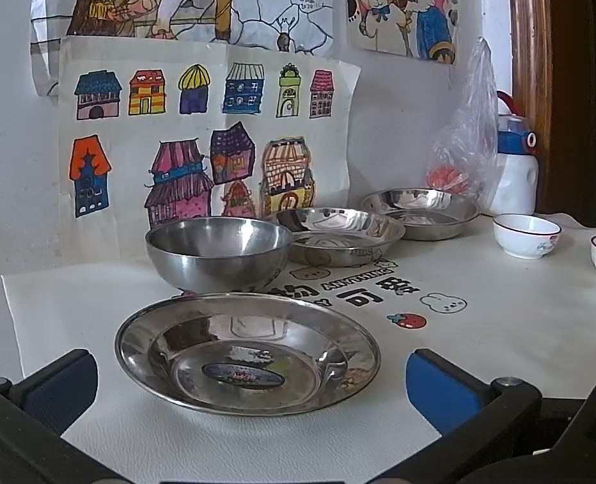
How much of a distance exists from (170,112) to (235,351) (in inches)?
11.45

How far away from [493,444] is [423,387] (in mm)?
54

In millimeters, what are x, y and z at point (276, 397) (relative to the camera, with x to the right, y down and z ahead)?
(-12, 92, 272)

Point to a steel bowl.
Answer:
[218,254]

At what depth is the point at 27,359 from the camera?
289 millimetres

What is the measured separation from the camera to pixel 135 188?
48.7 cm

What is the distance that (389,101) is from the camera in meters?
0.68

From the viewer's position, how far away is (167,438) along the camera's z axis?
9.03 inches

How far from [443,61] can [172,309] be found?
25.06 inches

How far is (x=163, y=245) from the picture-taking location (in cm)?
40.7

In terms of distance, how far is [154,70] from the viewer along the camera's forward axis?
46.6 centimetres

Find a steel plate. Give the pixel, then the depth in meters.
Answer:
[247, 353], 0.314 meters

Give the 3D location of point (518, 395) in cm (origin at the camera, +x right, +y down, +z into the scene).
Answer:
(4.7, 3.2, 9.0)

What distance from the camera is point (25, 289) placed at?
38.9 cm

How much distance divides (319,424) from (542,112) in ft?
2.33

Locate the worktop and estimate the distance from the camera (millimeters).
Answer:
(534, 329), 357 millimeters

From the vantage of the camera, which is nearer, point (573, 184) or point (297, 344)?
point (297, 344)

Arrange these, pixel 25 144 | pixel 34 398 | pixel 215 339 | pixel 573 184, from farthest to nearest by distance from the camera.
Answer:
pixel 573 184 > pixel 25 144 > pixel 215 339 > pixel 34 398

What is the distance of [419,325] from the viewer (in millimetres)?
367

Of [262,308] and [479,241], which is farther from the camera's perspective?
[479,241]
